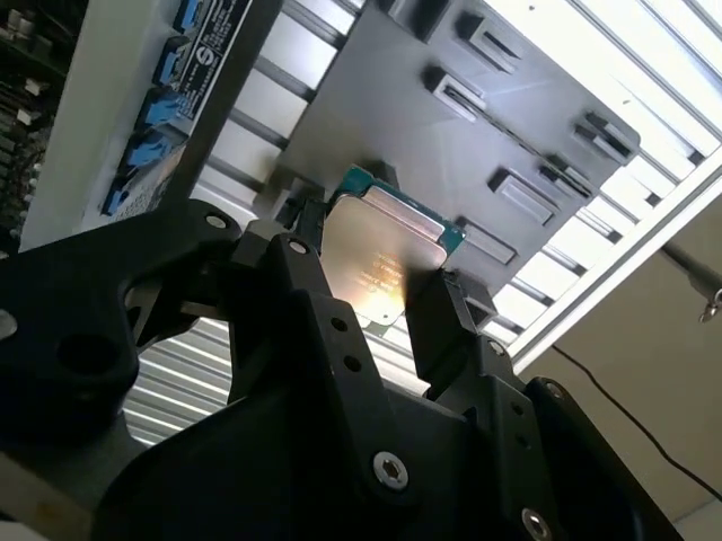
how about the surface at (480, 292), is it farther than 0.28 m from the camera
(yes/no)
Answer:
yes
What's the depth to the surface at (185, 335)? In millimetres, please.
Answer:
415
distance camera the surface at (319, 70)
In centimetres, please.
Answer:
29.8
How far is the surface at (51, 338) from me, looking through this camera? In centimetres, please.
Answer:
6.0
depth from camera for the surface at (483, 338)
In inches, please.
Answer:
4.8
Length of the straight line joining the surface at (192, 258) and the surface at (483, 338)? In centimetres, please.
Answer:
7.8
